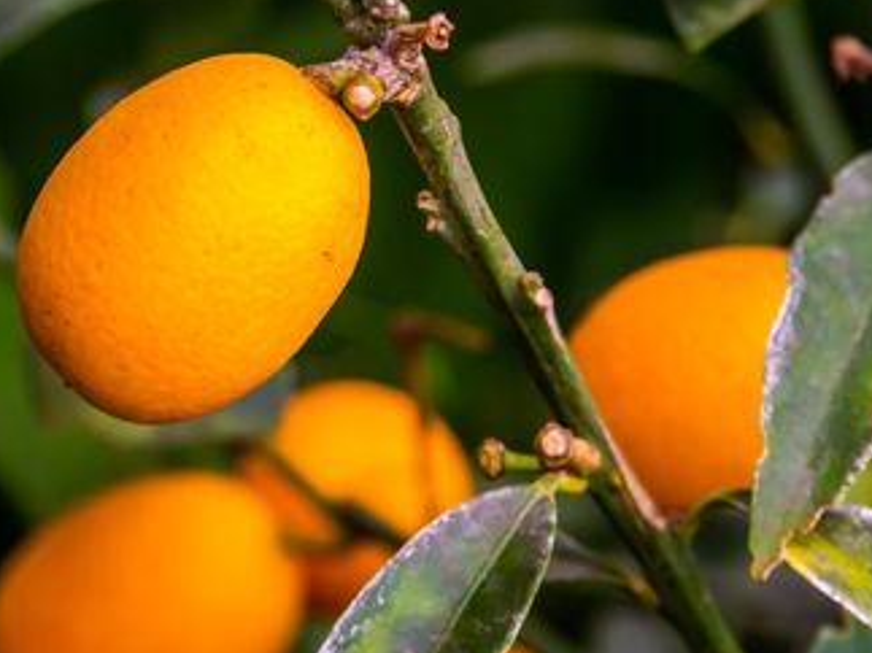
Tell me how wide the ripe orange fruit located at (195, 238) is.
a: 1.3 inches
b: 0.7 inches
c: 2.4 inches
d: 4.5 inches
a
